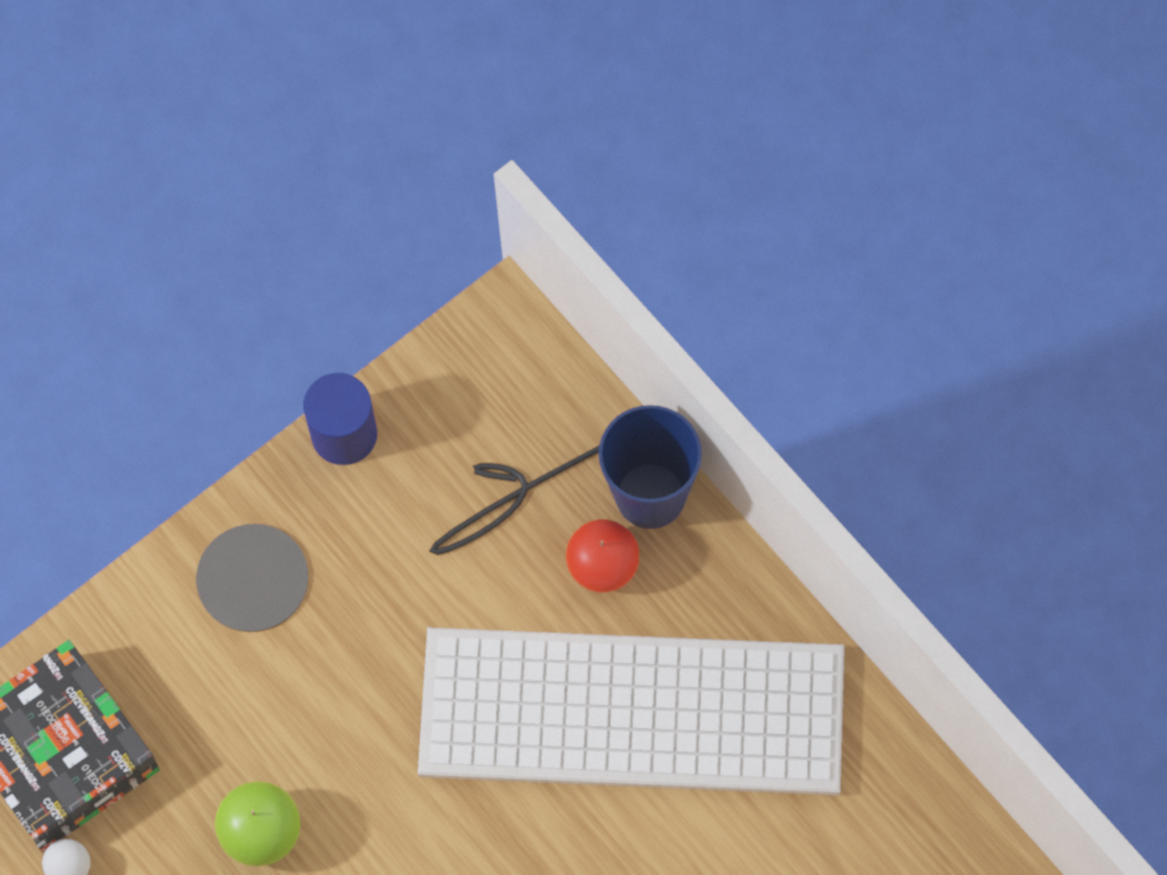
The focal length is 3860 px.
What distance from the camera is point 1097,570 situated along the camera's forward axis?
422.8cm

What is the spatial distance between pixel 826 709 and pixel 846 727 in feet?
0.090

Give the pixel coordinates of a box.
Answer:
(65,747)

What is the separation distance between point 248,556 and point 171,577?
0.069 m

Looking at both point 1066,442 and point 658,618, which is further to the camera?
point 1066,442

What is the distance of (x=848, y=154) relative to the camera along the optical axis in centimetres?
440.0

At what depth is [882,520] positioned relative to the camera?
425.2 centimetres

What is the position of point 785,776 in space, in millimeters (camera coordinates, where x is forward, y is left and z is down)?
(3270, -171, 287)

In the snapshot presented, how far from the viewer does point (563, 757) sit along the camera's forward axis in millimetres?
3279

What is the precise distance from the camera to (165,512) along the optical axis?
14.017 ft

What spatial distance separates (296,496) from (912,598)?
105.0 centimetres

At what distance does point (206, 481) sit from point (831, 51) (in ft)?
2.869

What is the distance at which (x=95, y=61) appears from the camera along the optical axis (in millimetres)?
4458

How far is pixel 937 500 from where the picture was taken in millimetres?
4259

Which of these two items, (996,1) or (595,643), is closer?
(595,643)

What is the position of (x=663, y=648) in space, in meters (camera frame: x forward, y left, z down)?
(3.306, -0.069, 0.181)

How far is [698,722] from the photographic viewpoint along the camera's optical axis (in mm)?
3287

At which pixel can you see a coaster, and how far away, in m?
(252, 577), 3.349 m
